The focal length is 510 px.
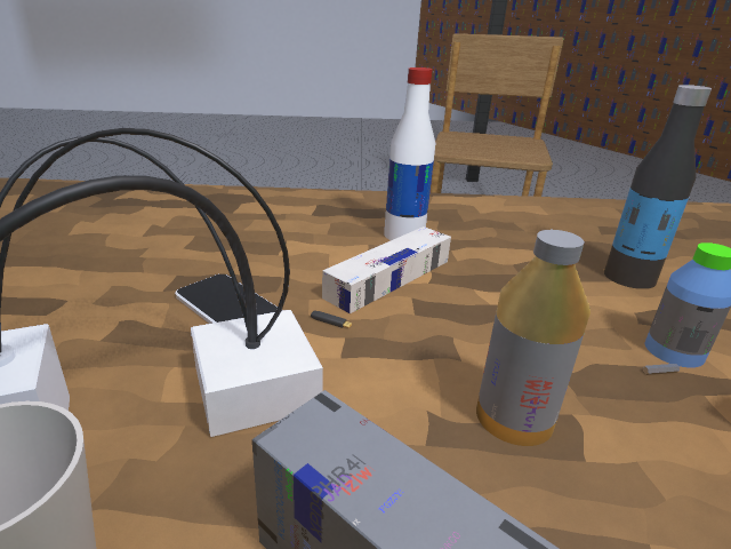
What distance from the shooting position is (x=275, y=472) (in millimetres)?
273

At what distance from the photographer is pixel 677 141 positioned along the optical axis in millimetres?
584

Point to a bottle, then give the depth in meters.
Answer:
(411,160), 0.681 meters

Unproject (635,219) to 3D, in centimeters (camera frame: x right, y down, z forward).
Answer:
(31.6, -6.5, 62.5)

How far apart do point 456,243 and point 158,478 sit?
0.518 m

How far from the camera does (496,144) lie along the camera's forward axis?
2102 millimetres

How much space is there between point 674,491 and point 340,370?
271 millimetres

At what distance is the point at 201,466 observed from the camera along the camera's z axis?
1.219ft

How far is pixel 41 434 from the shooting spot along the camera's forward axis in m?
0.268

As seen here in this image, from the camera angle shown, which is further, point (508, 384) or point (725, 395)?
point (725, 395)

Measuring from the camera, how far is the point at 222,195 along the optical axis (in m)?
0.881

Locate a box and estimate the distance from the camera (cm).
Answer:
(384, 269), 58.4 cm

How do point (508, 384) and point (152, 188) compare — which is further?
point (508, 384)

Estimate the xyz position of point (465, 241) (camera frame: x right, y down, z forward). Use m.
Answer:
(0.143, -0.047, 0.753)

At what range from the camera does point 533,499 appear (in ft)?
1.213

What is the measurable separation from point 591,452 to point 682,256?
45.4 centimetres

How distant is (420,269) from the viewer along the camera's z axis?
2.119 feet

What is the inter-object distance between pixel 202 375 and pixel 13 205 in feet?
2.098

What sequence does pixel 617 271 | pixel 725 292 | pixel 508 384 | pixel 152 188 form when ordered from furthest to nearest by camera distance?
pixel 617 271 → pixel 725 292 → pixel 508 384 → pixel 152 188
